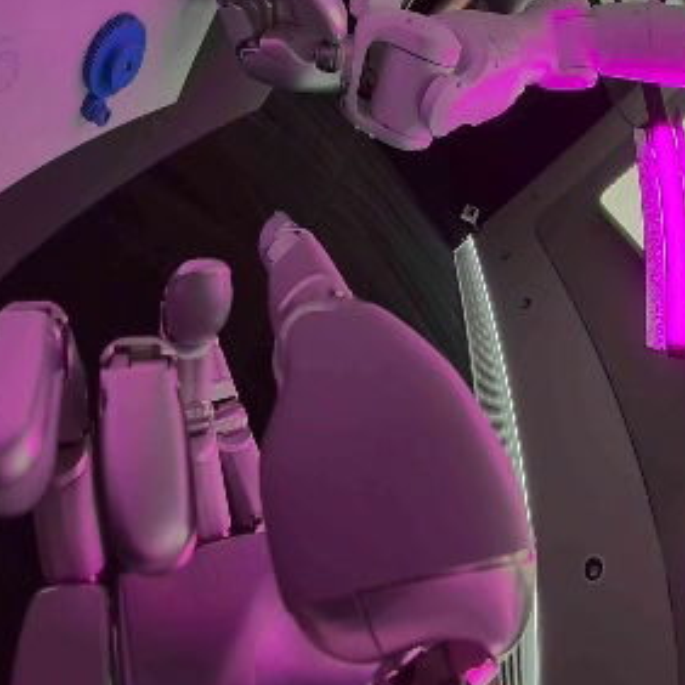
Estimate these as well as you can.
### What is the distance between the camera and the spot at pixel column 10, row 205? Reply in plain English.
The camera is 17 cm from the spot at pixel column 10, row 205.

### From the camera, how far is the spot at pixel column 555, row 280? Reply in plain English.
I'd estimate 193 cm.

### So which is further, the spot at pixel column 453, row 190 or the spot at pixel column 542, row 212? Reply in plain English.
The spot at pixel column 453, row 190, I'd say.

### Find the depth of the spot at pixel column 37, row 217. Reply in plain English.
22 cm or so.

